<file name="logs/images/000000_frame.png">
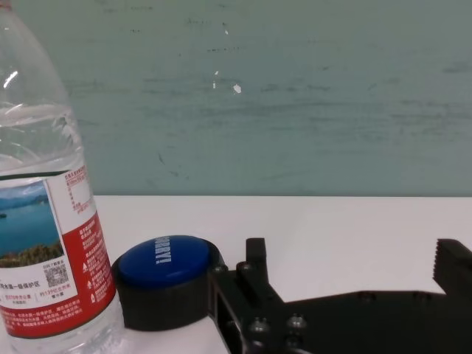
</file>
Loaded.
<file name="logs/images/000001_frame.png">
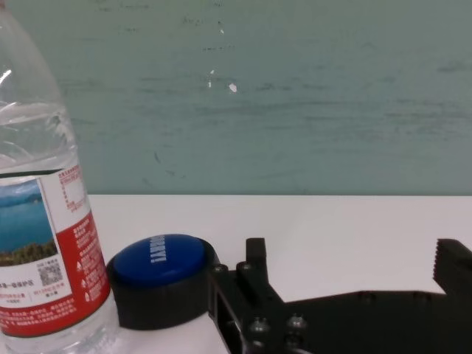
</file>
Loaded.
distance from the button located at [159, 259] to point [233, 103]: 9.3 inches
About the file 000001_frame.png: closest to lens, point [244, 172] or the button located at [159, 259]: the button located at [159, 259]
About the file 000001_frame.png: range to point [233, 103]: 19.2 inches
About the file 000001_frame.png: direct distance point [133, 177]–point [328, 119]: 9.9 inches
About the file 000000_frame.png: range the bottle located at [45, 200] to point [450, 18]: 14.7 inches
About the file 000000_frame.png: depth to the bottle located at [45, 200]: 8.7 inches
